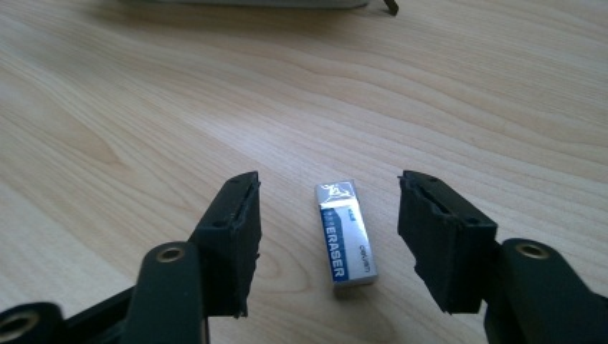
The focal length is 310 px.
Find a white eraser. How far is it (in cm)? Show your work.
Pixel: (344, 235)
Endpoints: (336, 182), (356, 283)
Apparent span = sqrt((356 - 336)^2 + (283 - 182)^2) = 103 px
Physical span: about 4.2 cm
Depth = focal length * physical span / apparent span = 310 * 4.2 / 103 = 12.6 cm
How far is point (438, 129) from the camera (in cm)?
16.3
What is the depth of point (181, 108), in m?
0.181
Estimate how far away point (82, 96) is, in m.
0.191
